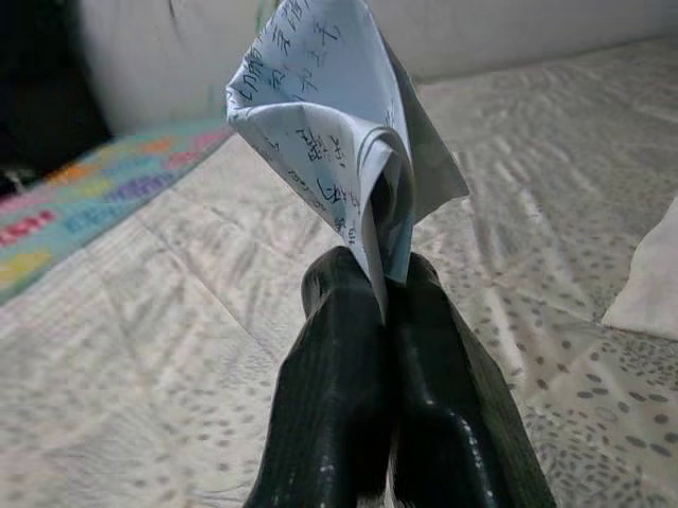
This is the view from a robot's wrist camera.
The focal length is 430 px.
Pixel (104, 286) is at a depth of 21.4 inches.
Of pixel (550, 348) and pixel (289, 379), the camera is closer to pixel (289, 379).
The front-to-back separation from pixel (371, 23) back to pixel (502, 358) is 7.9 inches.
